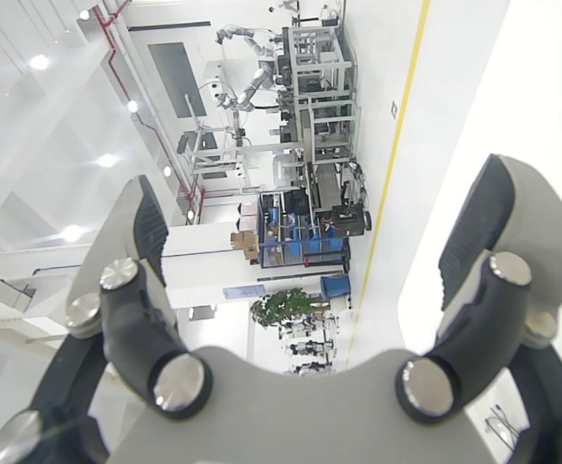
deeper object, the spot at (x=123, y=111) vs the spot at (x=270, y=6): the spot at (x=123, y=111)
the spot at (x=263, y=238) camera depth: 5.83 m
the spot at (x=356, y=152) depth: 4.36 m
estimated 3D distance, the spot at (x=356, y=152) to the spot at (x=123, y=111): 4.81 m
